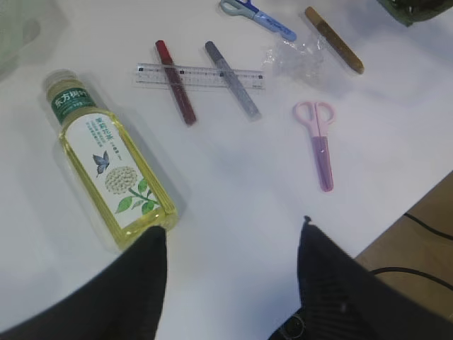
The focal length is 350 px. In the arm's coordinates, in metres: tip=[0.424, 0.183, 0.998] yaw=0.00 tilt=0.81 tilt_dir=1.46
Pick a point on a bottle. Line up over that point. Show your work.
Bottle: pixel (110, 166)
Going straight down, the gripper lands at: (199, 295)
Gap right in the picture ≈ -0.089 m
Gap up in the picture ≈ 0.104 m
Picture right, in the arm's axes = (cos(yaw), sin(yaw)) = (cos(0.00), sin(0.00)) = (1.000, 0.000)
Picture up, in the arm's axes = (-sin(yaw), cos(yaw)) = (0.000, 1.000)
Move = gap right × picture right + gap up × picture up = -0.089 × (1.000, 0.000) + 0.104 × (0.000, 1.000) = (-0.089, 0.104) m
Target = tip + move = (0.424, 0.183) + (-0.089, 0.104) = (0.335, 0.287) m
Length of the move = √((-0.089)² + 0.104²) = 0.137 m
Lined up before the move (within 0.02 m)? 0.137 ≥ 0.02, so no
